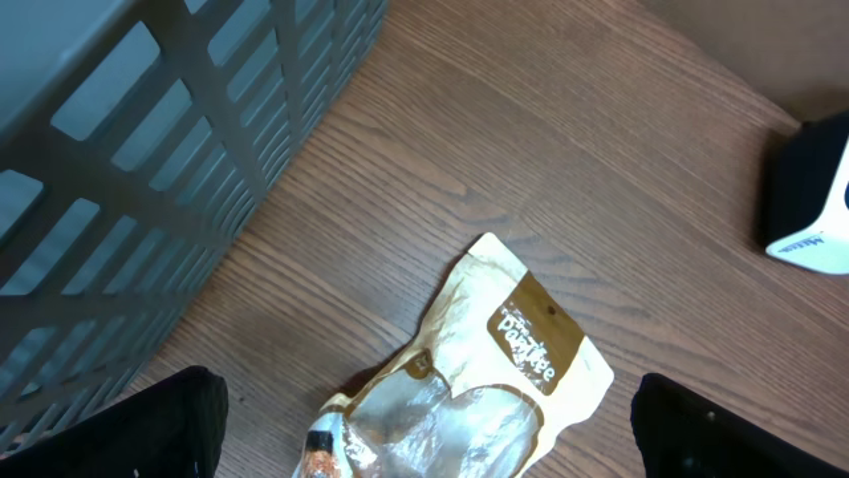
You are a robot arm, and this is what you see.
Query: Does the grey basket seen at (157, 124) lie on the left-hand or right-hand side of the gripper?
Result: Left.
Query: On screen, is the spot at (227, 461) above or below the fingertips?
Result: Below.
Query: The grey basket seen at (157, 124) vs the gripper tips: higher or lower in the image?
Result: Higher.
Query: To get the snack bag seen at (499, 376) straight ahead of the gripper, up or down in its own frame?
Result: Down.
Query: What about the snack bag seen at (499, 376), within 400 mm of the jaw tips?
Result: Yes.
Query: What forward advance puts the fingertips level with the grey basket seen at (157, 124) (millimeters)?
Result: 41 mm.
